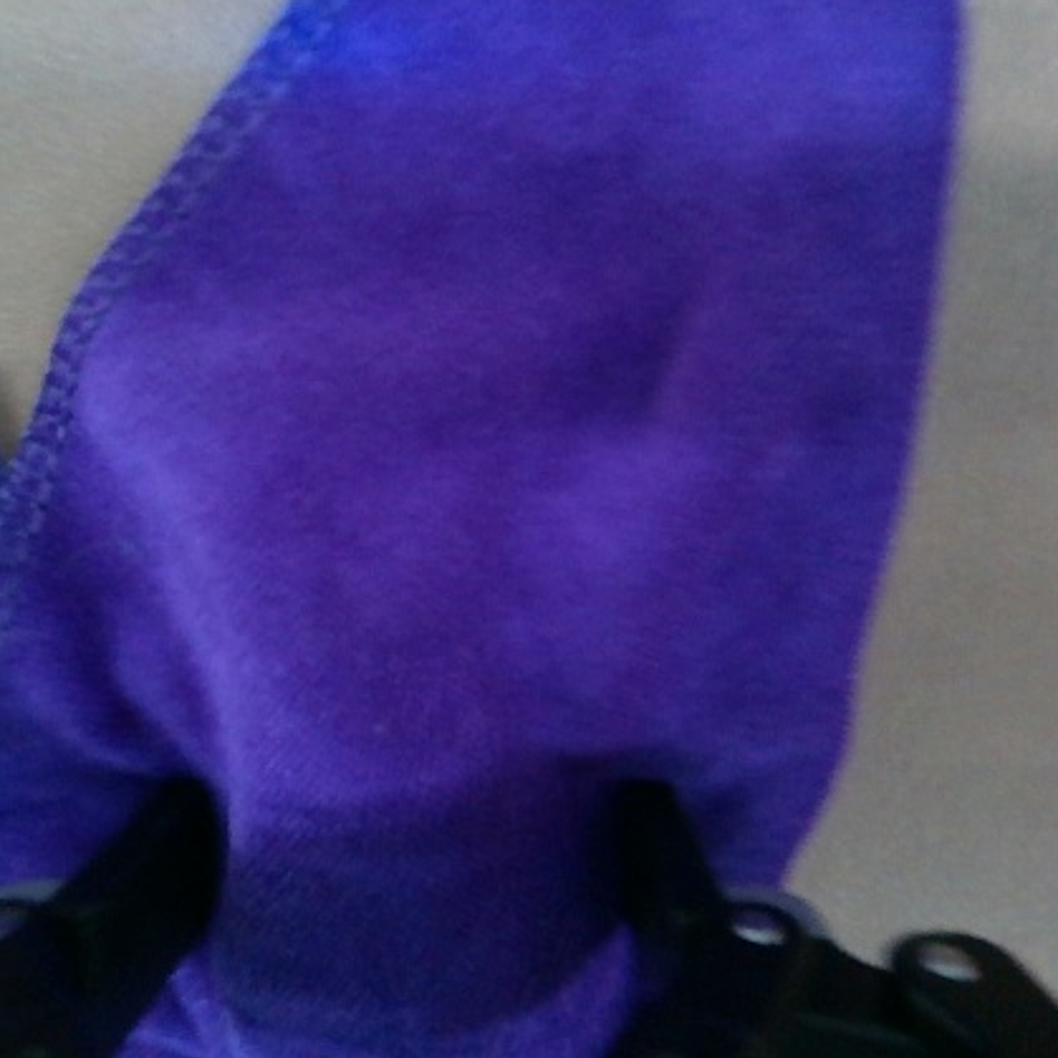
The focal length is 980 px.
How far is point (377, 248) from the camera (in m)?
0.114
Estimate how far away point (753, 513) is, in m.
0.125
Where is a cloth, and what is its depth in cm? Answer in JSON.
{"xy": [536, 352], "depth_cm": 11.7}
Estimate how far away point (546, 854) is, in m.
0.124
